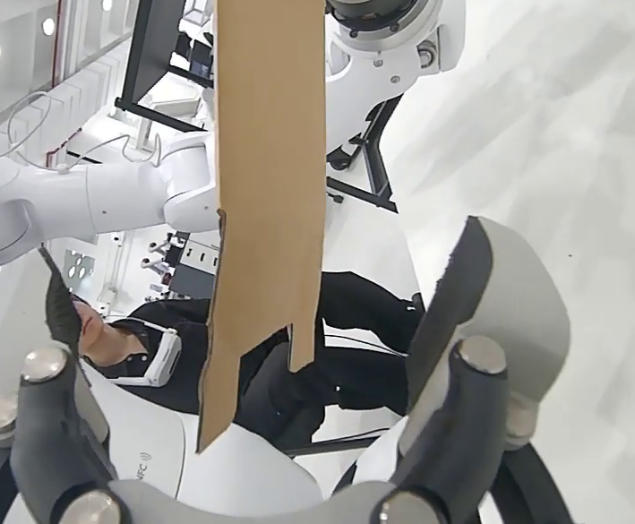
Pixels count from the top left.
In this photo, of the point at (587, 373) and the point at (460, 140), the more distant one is the point at (460, 140).
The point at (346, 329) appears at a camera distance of 102 centimetres.
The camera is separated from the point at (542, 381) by 9 centimetres.
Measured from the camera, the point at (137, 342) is 93 centimetres away.
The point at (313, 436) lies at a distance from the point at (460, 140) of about 77 centimetres.
